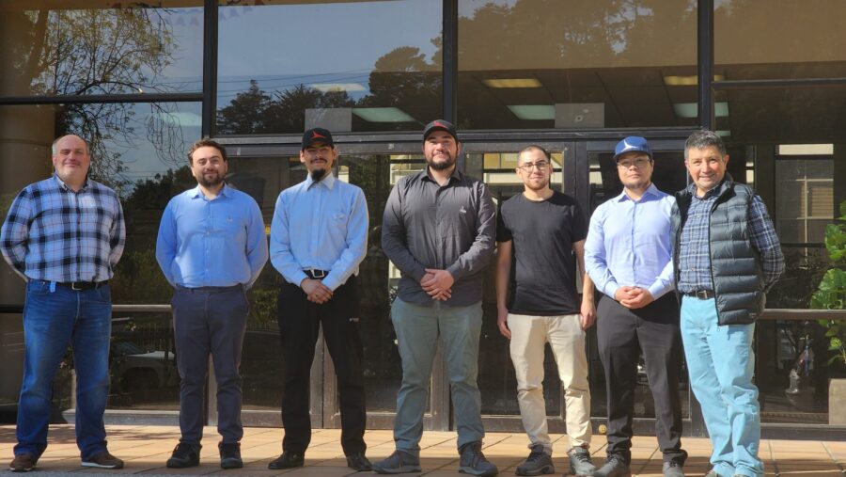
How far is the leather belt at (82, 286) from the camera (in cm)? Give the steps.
Opposite edges: (56, 286), (108, 285)
Actual size ~ 28.3 cm
Apparent size = sqrt((108 - 56)**2 + (286 - 285)**2) = 52 px
Focal length ~ 1010 px
Distance = focal length * actual size / apparent size = 1010 * 28.3 / 52 = 549.7 cm
